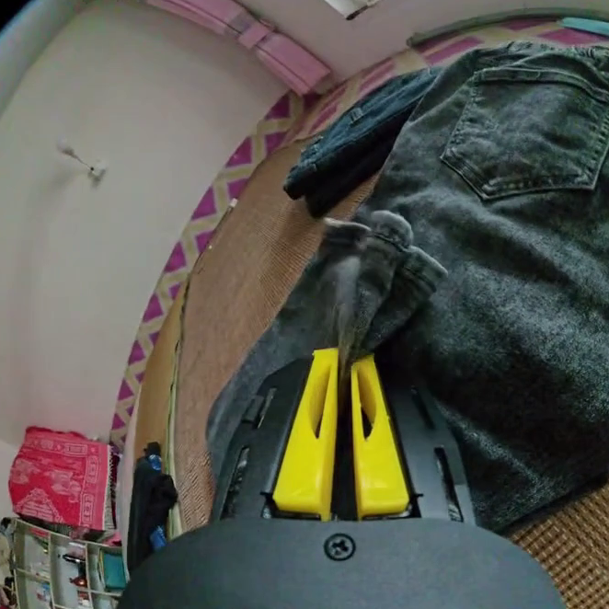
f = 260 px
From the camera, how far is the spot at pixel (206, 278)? 1.067 m from the camera.
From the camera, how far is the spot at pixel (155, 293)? 1.772 m from the camera.
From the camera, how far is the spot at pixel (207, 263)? 1.229 m from the camera.
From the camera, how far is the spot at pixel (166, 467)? 0.540 m from the camera.
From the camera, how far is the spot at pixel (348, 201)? 0.359 m from the camera.
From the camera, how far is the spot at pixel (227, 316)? 0.583 m from the camera.
